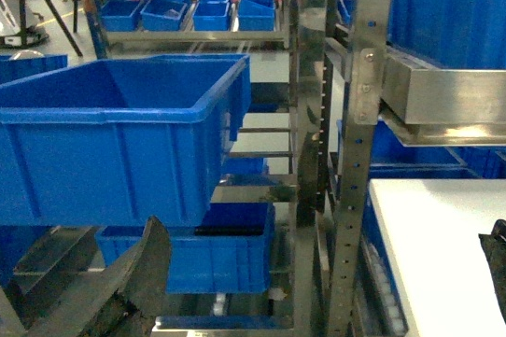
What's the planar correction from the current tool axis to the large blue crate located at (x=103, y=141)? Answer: left 10in / down 6in
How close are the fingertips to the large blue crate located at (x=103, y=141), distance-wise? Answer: 17in
